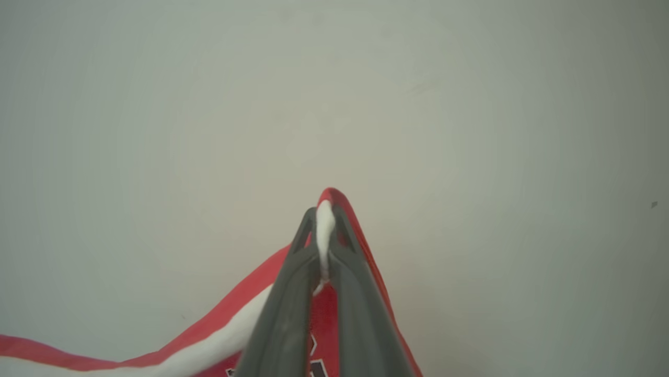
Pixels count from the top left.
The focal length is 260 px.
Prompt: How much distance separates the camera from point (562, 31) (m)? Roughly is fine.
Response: ~0.24 m

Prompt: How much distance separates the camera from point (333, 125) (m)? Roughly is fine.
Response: ~0.31 m

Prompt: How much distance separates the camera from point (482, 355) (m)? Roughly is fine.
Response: ~0.30 m

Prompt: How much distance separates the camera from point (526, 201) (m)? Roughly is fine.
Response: ~0.25 m

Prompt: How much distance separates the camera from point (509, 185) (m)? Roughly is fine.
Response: ~0.25 m

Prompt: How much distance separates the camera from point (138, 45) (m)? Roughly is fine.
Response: ~0.32 m

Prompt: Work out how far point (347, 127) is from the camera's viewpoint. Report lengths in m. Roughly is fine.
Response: ~0.30 m

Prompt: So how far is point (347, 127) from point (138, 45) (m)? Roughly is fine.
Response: ~0.30 m

